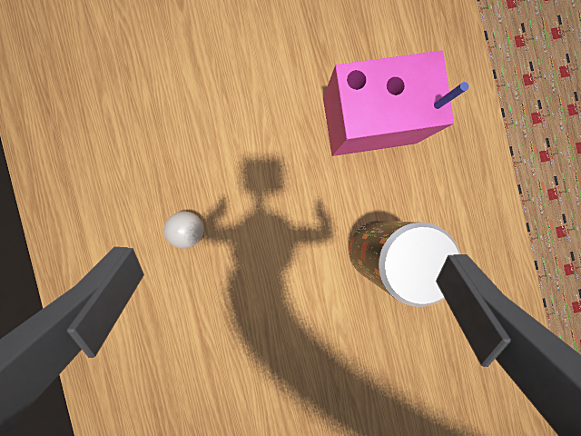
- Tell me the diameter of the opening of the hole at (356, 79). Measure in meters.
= 0.02
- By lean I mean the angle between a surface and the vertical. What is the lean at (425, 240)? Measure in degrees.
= 90
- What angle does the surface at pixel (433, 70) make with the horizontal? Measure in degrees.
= 0
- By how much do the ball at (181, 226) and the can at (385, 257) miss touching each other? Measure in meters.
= 0.18
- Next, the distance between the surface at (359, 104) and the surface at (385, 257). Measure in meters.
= 0.15
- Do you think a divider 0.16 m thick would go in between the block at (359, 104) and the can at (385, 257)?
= no
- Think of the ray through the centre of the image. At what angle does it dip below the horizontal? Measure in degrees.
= 88
